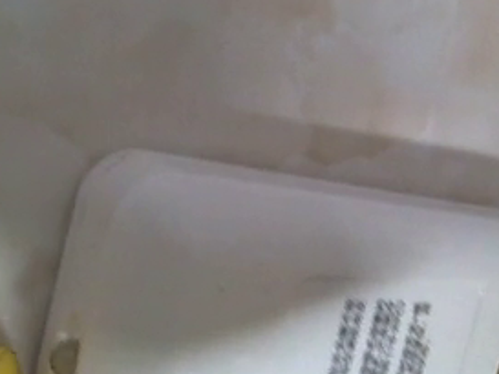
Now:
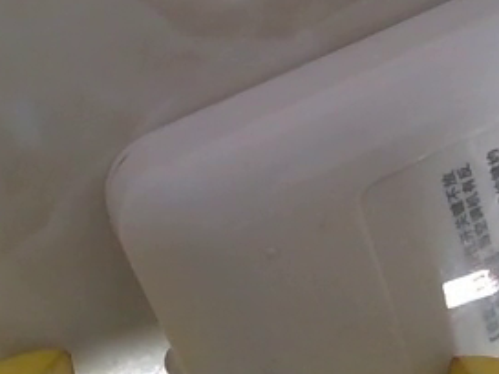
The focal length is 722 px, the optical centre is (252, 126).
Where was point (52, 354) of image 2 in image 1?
on the gripper
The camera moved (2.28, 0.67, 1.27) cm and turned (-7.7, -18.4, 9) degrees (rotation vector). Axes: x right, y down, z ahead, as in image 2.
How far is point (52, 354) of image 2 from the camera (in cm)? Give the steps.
Same point in image 1: it moves with the camera, so can't triangulate
Estimated depth ≈ 8.8 cm
